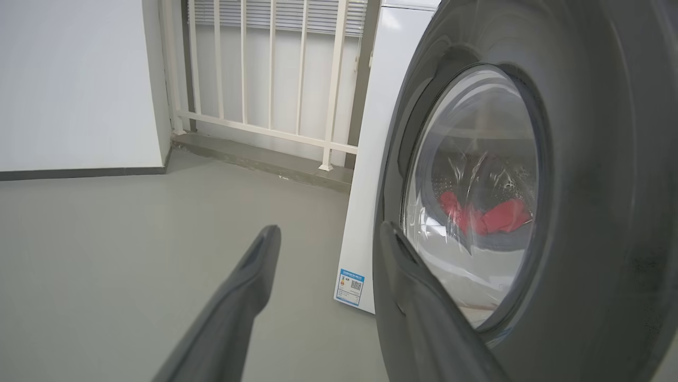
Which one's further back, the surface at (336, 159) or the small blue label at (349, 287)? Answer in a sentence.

Between the surface at (336, 159) and the small blue label at (349, 287), the greater distance from the camera belongs to the surface at (336, 159).

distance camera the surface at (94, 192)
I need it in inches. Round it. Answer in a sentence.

The range from the camera to the surface at (94, 192) is 39 inches.

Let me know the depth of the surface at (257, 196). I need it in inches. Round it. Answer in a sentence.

In this image, the depth of the surface at (257, 196) is roughly 46 inches.

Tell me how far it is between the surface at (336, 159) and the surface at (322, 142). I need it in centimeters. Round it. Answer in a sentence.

The distance separating the surface at (336, 159) and the surface at (322, 142) is roughly 12 centimeters.

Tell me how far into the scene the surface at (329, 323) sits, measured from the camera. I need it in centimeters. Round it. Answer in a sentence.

In this image, the depth of the surface at (329, 323) is roughly 63 centimeters.

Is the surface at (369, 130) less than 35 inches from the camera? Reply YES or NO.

YES

